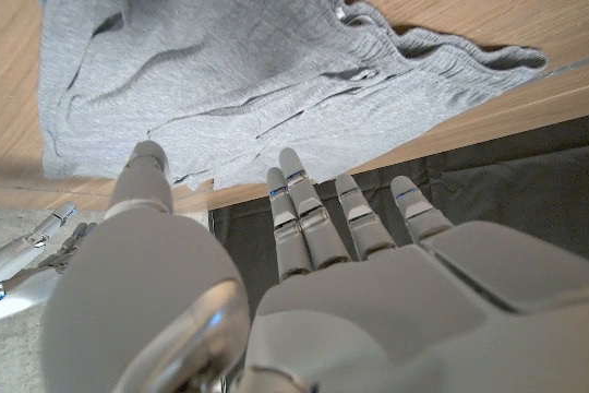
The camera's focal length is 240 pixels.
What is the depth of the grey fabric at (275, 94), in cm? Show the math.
Physical size ≈ 48.5 cm
Edge pixels: (38, 94), (499, 94)
Size in the image = 499 − 38 = 461 px
Distance = focal length × physical size / size in the image = 240 × 48.5 / 461 = 25.2 cm
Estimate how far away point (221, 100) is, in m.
0.268
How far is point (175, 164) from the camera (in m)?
0.416
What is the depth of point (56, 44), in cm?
18.2
